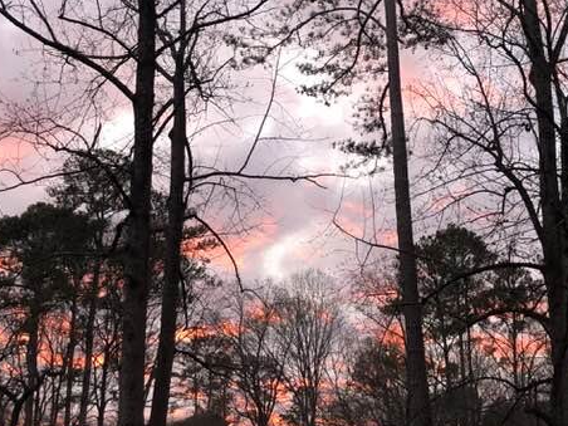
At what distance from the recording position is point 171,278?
891 centimetres

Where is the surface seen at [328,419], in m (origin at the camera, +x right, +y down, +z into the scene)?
(1.50, 6.64, 26.92)

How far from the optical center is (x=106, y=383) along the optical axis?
25.5m

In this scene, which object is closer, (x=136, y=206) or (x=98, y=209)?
(x=136, y=206)

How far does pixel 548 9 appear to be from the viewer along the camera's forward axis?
7.42 meters

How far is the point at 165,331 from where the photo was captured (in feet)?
28.8

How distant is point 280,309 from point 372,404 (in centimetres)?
398

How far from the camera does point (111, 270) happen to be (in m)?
22.1

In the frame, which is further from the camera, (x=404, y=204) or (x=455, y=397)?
(x=455, y=397)

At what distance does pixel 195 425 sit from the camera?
114 ft

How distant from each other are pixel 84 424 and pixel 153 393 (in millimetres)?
17818

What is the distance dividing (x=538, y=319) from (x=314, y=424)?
2313cm

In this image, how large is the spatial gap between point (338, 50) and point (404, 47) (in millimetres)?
995

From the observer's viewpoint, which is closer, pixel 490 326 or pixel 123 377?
pixel 123 377

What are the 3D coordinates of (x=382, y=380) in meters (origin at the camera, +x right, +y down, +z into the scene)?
(2.68, 4.45, 21.98)

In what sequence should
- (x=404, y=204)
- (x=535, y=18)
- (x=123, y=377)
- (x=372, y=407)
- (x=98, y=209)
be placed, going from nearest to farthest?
(x=123, y=377), (x=535, y=18), (x=404, y=204), (x=98, y=209), (x=372, y=407)

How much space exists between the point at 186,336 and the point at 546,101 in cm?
1093

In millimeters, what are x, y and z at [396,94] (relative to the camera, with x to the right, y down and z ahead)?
(1376, -1443, 9613)

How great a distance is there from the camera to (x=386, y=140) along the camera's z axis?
35.0 feet

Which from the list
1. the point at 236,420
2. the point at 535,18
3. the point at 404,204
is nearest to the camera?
the point at 535,18

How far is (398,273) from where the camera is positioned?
9571 millimetres

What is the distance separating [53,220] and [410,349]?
15.4 m

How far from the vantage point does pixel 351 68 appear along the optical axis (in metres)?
11.3
